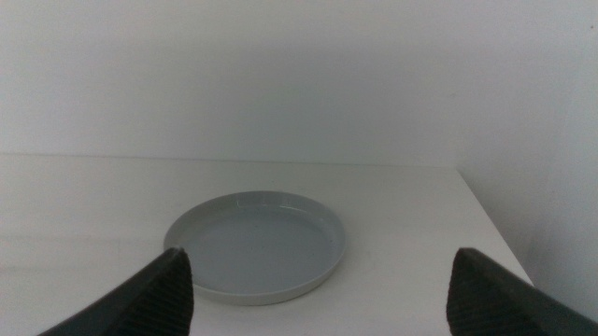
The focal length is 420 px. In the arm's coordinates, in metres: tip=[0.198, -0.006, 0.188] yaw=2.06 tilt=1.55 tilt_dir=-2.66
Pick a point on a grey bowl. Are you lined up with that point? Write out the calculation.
Grey bowl: pixel (257, 245)
Going straight down, the gripper lands: below the picture
Error right in the picture ≈ -0.048 m
Error up in the picture ≈ 0.292 m
Picture right, in the arm's axes = (cos(yaw), sin(yaw)) = (cos(2.06), sin(2.06)) = (-0.470, 0.883)
Picture up, in the arm's axes = (-sin(yaw), cos(yaw)) = (-0.883, -0.470)
Move = error right * picture right + error up * picture up = -0.048 * (-0.470, 0.883) + 0.292 * (-0.883, -0.470) = (-0.235, -0.180) m
New position = tip + move = (0.198, -0.006) + (-0.235, -0.180) = (-0.037, -0.186) m
Length of the move = sqrt((-0.235)^2 + (-0.180)^2) = 0.296 m
Lined up (within 0.02 m)? 0.296 >= 0.02, so no
